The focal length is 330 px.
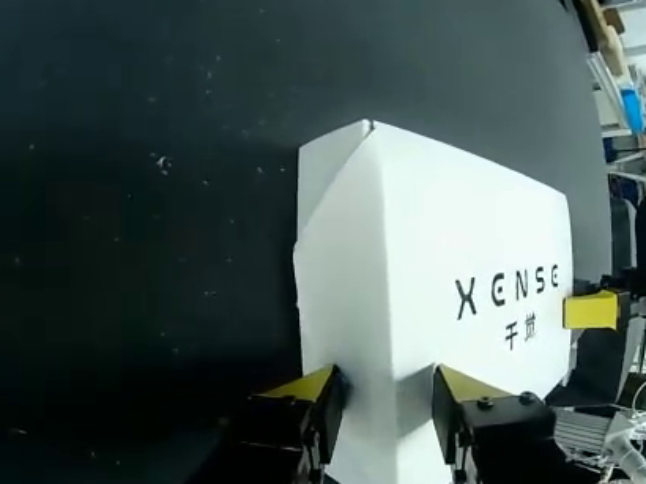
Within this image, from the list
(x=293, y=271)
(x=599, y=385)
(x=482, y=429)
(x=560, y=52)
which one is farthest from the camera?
(x=599, y=385)

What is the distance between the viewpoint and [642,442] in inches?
34.33

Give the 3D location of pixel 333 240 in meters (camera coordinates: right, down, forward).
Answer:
(0.003, -0.001, 0.113)

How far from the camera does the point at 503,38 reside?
0.790ft

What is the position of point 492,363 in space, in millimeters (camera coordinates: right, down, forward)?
(77, 57, 132)

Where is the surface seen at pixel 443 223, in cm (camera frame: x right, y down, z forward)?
(4.4, -0.7, 11.6)

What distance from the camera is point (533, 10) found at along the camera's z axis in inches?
12.26

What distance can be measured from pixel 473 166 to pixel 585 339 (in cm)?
115.6

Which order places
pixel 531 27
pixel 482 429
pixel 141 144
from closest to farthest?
pixel 482 429, pixel 141 144, pixel 531 27

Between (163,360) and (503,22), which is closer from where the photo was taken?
(163,360)

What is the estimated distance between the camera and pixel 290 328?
0.13m

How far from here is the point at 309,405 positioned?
3.28 inches

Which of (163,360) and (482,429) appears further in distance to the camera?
(163,360)

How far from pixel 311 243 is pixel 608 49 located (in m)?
1.49

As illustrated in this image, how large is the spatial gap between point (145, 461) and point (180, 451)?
15 millimetres

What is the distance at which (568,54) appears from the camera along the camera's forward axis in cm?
38.6

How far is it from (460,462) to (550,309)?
0.553 feet

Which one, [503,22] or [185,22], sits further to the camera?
[503,22]

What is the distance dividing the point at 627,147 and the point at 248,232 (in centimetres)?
446.3

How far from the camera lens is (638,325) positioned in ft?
3.08

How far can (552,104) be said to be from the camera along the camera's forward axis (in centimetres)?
29.9

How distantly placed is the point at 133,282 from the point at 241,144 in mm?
63

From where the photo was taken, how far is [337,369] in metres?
0.11
